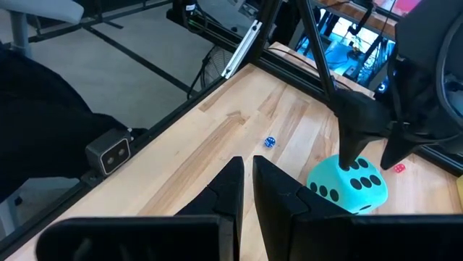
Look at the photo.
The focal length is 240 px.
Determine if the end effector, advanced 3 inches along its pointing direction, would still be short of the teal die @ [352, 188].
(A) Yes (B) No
(A) Yes
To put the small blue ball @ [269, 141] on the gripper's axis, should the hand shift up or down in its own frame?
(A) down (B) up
(A) down
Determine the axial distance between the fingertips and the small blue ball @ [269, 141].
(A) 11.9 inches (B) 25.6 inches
(A) 11.9 inches
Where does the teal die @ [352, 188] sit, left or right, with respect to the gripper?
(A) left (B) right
(B) right
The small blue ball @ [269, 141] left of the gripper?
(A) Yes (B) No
(B) No
